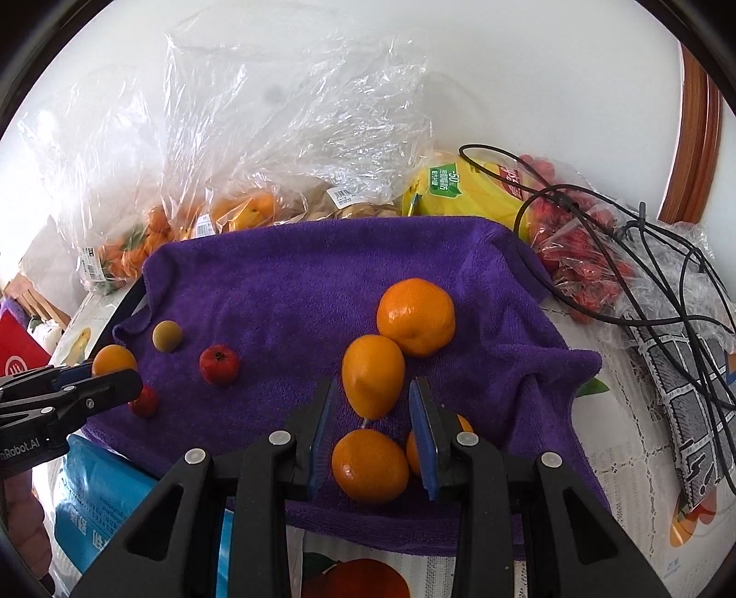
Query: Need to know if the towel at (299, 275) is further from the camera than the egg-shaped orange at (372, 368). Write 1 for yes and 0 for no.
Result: 1
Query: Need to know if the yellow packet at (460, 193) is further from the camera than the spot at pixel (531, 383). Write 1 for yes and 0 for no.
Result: 1
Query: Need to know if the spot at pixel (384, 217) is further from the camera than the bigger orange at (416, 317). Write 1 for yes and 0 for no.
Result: 1
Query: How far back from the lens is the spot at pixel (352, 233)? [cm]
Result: 22.1 centimetres.
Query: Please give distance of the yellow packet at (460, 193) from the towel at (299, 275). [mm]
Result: 152 millimetres.
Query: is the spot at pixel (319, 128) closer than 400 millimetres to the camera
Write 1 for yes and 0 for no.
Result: 1
